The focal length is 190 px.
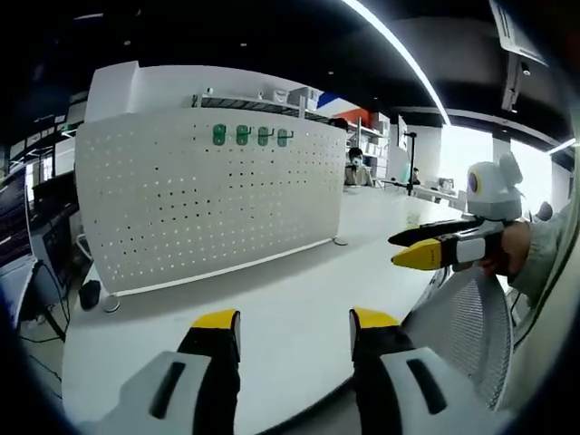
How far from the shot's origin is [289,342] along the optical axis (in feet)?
0.865

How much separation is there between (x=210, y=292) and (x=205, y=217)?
160 mm

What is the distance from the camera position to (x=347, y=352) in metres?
0.242

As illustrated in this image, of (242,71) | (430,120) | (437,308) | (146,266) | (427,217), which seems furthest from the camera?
(430,120)

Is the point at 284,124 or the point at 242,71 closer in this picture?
the point at 284,124

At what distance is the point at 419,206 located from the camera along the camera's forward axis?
1.299 metres

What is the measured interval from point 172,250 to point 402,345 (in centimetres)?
41.4

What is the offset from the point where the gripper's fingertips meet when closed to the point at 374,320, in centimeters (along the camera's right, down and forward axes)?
(4.7, 0.4, -3.6)

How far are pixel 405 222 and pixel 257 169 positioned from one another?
814mm

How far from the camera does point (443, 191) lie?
2.835m

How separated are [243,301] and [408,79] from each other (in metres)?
4.215

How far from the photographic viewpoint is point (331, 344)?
25.7 cm

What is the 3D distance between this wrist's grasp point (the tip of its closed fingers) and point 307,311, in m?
0.242

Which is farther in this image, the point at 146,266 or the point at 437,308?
the point at 146,266

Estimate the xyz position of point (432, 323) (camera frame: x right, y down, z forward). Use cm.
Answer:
(24.2, 17.6, 23.2)

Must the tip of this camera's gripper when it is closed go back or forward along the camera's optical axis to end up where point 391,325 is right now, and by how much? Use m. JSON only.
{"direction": "back", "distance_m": 0.043}

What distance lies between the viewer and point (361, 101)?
377.0 cm

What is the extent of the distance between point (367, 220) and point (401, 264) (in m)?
0.763

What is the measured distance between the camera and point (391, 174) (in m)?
4.706

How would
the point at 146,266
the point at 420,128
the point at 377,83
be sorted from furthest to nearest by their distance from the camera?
the point at 420,128, the point at 377,83, the point at 146,266

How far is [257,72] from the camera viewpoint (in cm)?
246.8

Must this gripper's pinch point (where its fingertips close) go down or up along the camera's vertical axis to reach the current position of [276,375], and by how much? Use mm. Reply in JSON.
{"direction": "down", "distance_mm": 163}

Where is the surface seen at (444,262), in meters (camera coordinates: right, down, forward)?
(0.141, 0.038, 0.135)

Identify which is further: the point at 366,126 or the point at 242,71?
the point at 366,126

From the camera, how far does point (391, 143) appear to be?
4.599 metres

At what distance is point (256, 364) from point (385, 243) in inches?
22.85

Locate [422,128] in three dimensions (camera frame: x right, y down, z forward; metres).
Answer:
(3.713, -2.678, 4.094)
